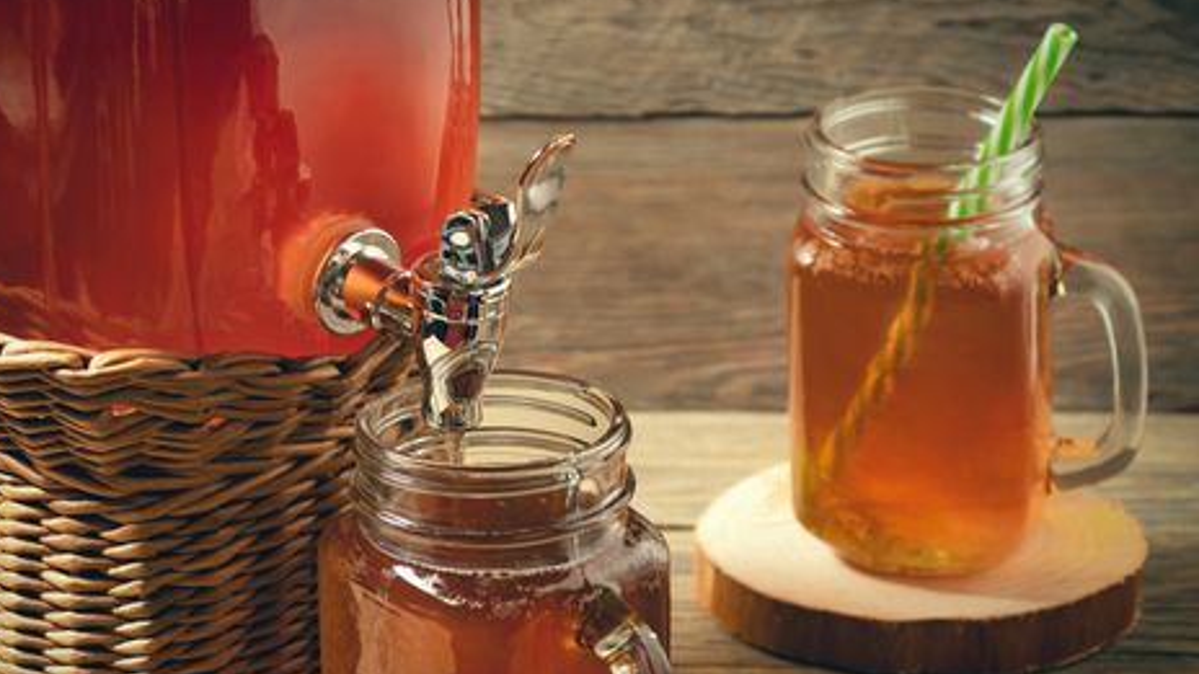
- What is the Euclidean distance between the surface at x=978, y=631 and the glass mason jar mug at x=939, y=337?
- That's roughly 3.2 inches.
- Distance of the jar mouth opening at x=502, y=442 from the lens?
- Depth: 37.0 inches.
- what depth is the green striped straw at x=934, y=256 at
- The camera is 40.1 inches from the green striped straw at x=934, y=256.
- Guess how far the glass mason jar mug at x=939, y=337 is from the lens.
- Somewhere near 40.1 inches.
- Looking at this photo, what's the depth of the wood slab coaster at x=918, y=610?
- Roughly 40.4 inches from the viewpoint.
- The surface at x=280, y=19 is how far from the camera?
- Depth: 35.6 inches.
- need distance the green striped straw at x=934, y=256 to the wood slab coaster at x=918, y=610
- Roughly 3.9 inches.
